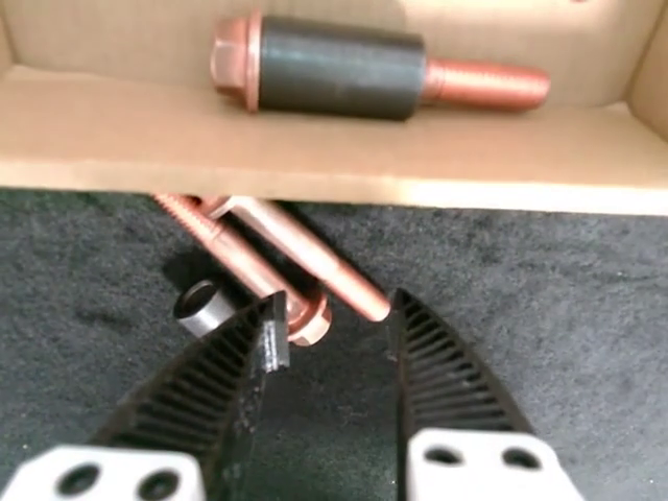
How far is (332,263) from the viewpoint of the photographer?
5.35 inches

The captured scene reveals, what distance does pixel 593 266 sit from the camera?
0.15 m

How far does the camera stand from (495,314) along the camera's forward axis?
160mm

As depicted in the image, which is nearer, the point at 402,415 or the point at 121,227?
the point at 402,415

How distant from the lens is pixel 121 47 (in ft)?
0.37

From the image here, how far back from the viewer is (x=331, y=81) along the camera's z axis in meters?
0.10

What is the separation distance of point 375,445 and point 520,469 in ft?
0.41

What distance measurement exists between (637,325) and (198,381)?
145mm

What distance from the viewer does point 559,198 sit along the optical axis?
3.53 inches

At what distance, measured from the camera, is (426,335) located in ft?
0.36

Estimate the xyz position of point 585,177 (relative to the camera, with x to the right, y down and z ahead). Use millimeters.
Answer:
(51, -12, 92)

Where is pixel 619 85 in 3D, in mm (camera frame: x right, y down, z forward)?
(75, -40, 119)

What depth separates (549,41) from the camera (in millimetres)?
114

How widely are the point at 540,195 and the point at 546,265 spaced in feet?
0.22

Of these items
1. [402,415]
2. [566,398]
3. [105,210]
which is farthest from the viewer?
[566,398]

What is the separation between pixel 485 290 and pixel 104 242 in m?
0.12

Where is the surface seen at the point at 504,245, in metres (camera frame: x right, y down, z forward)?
(0.056, 0.001, 0.145)

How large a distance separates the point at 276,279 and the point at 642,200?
3.55 inches

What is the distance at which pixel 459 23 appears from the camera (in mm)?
113

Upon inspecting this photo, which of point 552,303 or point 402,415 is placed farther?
point 552,303

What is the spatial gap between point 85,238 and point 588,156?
0.13 meters

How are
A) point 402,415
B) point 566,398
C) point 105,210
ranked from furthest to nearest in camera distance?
point 566,398, point 105,210, point 402,415

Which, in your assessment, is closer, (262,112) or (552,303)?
(262,112)
